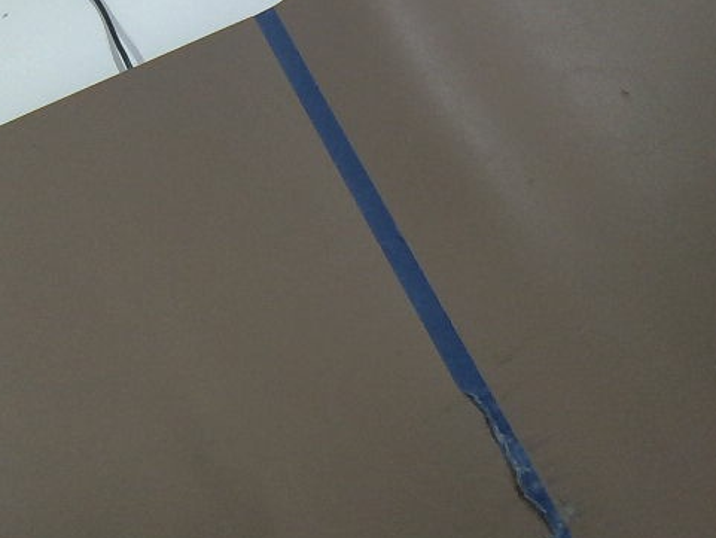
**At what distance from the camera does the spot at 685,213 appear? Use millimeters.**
Around 286 millimeters.

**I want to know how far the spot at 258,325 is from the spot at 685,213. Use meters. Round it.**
The distance is about 0.18 meters.

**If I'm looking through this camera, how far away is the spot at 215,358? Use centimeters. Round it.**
Close to 28 centimeters.

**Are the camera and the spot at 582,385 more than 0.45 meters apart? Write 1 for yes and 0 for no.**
0

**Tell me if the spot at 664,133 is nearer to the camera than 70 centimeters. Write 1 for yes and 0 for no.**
1

